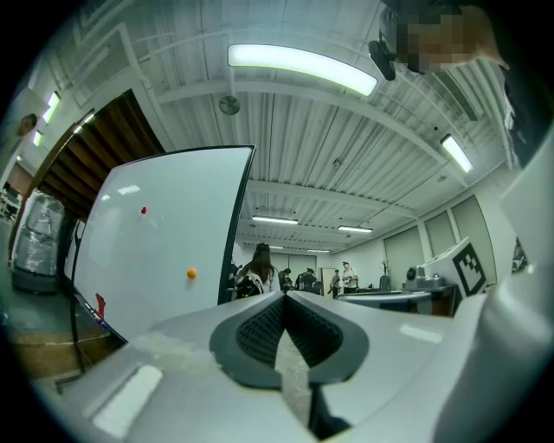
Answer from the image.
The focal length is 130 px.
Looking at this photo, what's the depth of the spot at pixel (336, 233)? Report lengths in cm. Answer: About 406.1 centimeters.
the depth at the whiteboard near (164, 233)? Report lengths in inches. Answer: About 13.1 inches.
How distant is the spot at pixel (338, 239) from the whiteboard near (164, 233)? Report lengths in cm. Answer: About 469.2 centimeters.
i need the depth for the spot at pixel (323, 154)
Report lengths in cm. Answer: About 173.7 centimeters.
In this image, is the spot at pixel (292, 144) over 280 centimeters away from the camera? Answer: No.
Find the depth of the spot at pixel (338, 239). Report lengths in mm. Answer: About 4313 millimeters.
